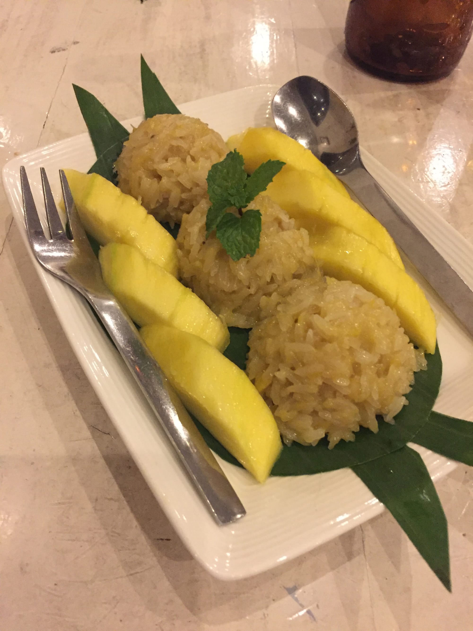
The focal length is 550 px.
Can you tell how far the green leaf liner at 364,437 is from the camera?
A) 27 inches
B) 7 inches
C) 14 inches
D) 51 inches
B

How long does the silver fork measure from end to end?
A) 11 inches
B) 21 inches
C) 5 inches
C

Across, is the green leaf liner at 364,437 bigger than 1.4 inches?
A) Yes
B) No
A

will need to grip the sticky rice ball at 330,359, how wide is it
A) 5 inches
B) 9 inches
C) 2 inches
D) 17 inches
C

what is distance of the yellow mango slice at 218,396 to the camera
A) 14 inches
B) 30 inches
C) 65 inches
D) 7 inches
D

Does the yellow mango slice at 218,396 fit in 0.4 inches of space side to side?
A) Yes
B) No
B

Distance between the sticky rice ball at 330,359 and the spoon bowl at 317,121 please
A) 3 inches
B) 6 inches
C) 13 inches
B

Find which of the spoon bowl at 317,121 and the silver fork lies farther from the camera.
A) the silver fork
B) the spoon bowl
B

